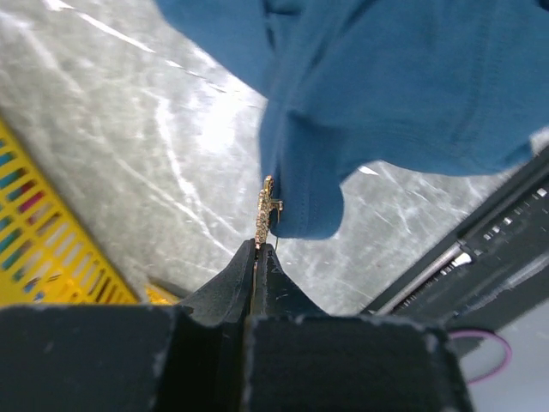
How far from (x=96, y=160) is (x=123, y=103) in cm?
7.8

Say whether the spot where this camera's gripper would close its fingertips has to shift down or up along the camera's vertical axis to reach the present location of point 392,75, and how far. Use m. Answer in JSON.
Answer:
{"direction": "up", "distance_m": 0.098}

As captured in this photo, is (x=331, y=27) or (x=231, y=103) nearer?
(x=331, y=27)

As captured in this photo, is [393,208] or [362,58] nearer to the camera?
[362,58]

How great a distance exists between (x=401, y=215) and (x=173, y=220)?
0.816 ft

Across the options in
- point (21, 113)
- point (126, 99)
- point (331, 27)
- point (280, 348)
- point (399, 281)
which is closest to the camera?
point (280, 348)

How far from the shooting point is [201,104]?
0.303 metres

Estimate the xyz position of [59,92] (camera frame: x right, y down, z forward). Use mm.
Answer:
(-203, -110, 315)

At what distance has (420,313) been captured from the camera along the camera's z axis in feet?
1.361

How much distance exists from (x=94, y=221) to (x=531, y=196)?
46.8 centimetres

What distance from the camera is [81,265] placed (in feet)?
1.279

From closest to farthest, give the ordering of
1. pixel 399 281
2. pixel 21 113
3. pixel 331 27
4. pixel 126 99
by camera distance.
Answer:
1. pixel 331 27
2. pixel 126 99
3. pixel 21 113
4. pixel 399 281

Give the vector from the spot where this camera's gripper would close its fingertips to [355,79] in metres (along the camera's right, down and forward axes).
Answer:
(0.054, -0.093, 0.047)

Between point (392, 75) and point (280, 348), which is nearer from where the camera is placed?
point (280, 348)

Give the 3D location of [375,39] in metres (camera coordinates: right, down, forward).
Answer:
(0.059, -0.098, 0.194)

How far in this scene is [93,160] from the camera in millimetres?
353

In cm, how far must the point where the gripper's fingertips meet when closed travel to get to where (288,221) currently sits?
1.8

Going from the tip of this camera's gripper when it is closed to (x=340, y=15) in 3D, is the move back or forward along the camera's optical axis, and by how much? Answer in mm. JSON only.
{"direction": "forward", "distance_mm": 46}

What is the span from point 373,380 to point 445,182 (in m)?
0.326

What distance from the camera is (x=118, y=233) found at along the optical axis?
40.9 cm

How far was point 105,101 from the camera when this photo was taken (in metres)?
0.314

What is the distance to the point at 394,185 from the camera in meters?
0.324

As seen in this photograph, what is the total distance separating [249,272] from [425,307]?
1.235ft

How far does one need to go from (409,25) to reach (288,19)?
0.242 ft

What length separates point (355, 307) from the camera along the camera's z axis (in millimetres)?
430

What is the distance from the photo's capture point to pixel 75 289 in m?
0.371

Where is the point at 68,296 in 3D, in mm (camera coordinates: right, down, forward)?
(-223, 96, 361)
